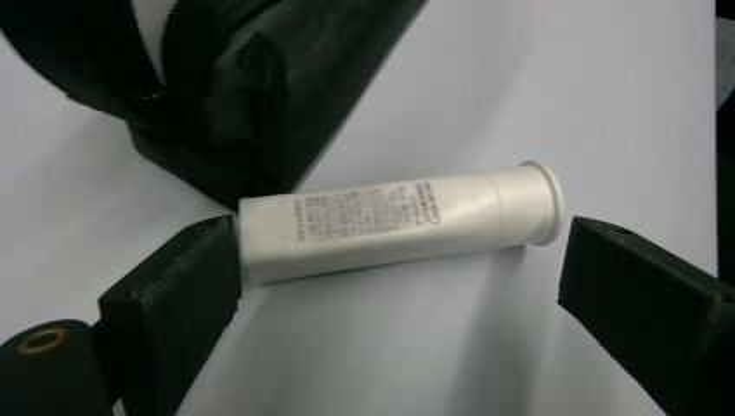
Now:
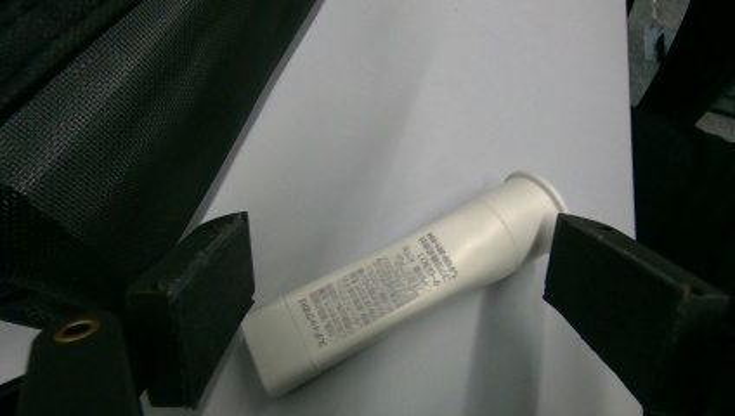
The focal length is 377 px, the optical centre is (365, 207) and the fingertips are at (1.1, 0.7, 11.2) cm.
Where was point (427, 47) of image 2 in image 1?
[524, 42]
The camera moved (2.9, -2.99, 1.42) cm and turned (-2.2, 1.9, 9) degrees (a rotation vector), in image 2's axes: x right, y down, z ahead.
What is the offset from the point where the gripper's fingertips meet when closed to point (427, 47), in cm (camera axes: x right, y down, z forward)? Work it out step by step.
Match in image 1: (524, 42)
Lens distortion: small
Corrected for the turn = (524, 42) rotated by (2.2, -1.9, -9) degrees = (483, 4)
Disparity in x = 483 - 427 = 56 px
Pixels from centre = 483 - 365 = 118 px
Depth = (focal length * move right - pixels from centre * move ahead) / disparity = (377 * 2.9 - 118 * 1.42) / 56 = (1093.3 - 167.56) / 56 = 925.74 / 56 = 16.5 cm
Right of the camera = (x - centre x) * depth / focal length = (427 - 365) * 16.5 / 377 = 2.7 cm
Down from the camera = (y - centre y) * depth / focal length = (47 - 207) * 16.5 / 377 = -7.0 cm
Offset = (right, down, depth) - fingertips = (2.7, -7.0, 16.5) - (1.1, 0.7, 11.2) = (1.6, -7.7, 5.3) cm
Between the fingers? no
